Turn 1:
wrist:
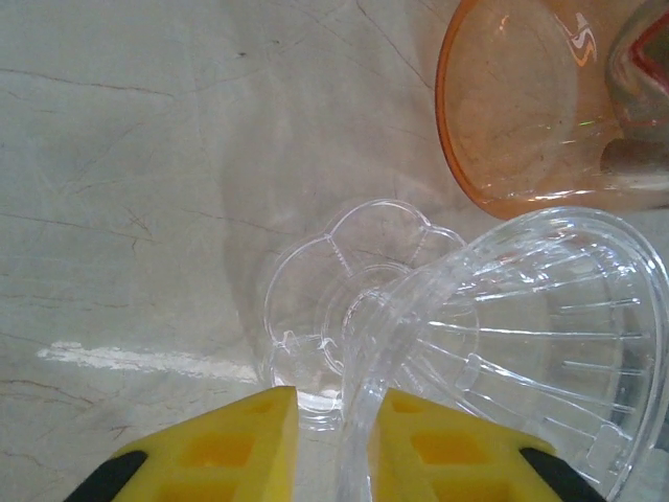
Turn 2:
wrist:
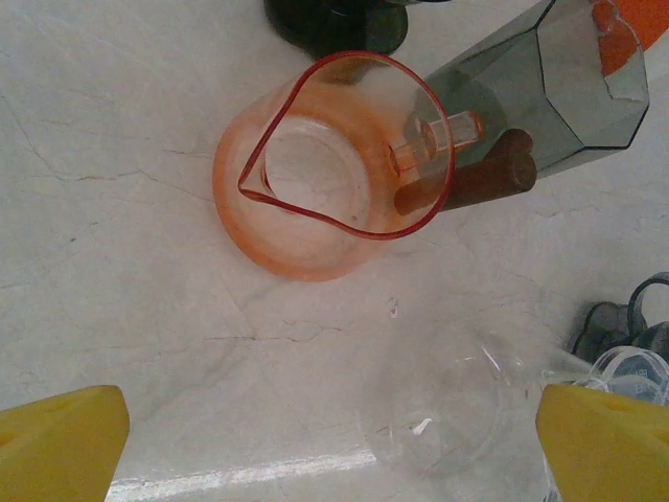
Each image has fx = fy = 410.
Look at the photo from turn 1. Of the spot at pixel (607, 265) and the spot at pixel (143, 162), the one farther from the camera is the spot at pixel (607, 265).
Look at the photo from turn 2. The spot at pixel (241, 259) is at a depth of 0.220m.
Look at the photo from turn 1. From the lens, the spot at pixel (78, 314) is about 0.122m away.
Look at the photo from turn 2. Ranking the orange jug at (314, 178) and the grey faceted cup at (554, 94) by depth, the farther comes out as the orange jug.
